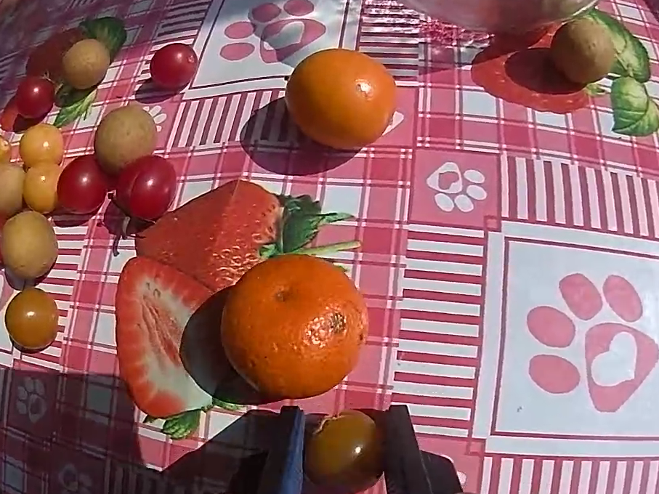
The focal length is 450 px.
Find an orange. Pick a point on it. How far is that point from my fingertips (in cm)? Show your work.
Where the fingertips would meet: pixel (345, 430), depth ≈ 12.9 cm
Orange: pixel (293, 328), depth ≈ 10.8 cm
Forward = object depth - fingertip depth = 10.8 - 12.9 = -2.1 cm
Right of the fingertips ≈ -1.3 cm
Down from the fingertips ≈ -3.2 cm
Straight-line distance = √(forward² + right² + down²) = √((-2.1)² + (-1.3)² + (-3.2)²) = 4.0 cm
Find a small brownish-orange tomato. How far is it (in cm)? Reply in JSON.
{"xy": [31, 314], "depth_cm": 13.8}
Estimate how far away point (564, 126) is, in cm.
14.2
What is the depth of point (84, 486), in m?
0.139
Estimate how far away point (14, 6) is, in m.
0.227
